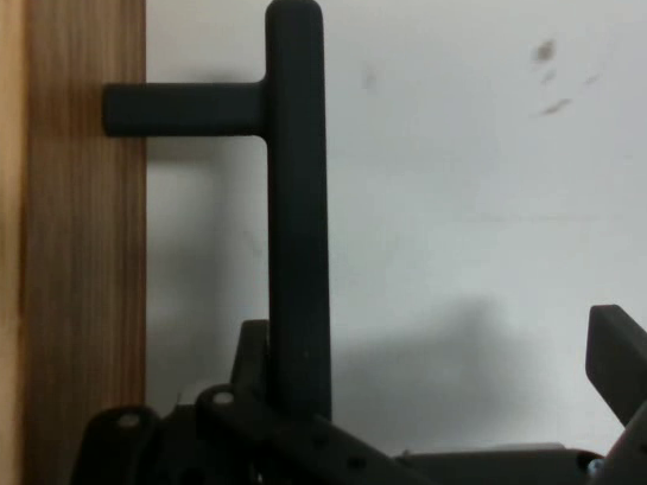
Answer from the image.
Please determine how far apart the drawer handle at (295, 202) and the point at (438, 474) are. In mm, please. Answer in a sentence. The 3D distance between the drawer handle at (295, 202) and the point at (438, 474) comes to 67 mm.
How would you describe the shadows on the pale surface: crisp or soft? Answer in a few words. Soft and blurry
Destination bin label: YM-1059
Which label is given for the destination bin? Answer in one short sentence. The destination bin label is YM-1059.
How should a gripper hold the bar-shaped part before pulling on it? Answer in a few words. Firmly, around the long bar
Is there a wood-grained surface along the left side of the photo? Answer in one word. Yes
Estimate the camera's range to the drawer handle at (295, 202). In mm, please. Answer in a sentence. The z-distance from the camera to the drawer handle at (295, 202) is 156 mm.
